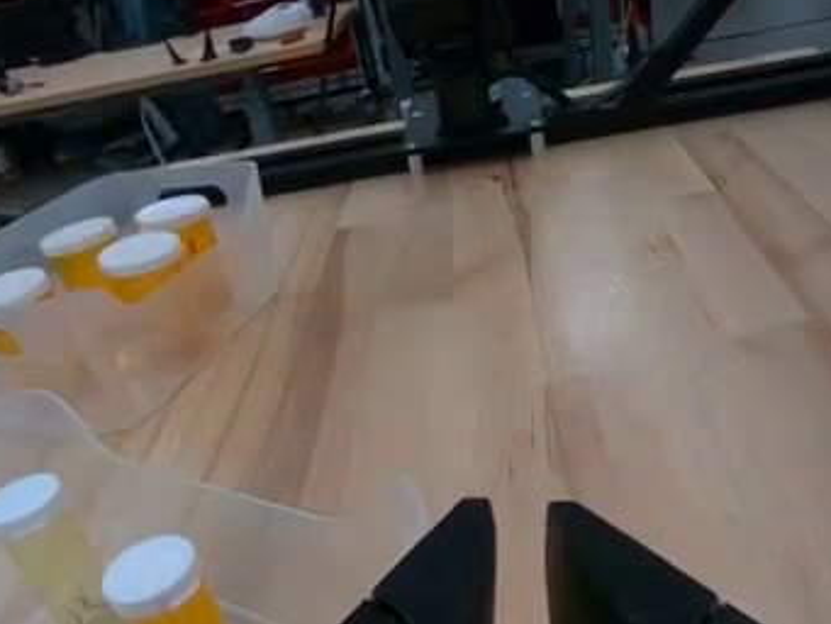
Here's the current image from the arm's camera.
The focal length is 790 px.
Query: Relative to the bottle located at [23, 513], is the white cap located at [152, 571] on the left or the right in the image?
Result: Right.
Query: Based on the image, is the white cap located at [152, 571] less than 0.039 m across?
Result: Yes.
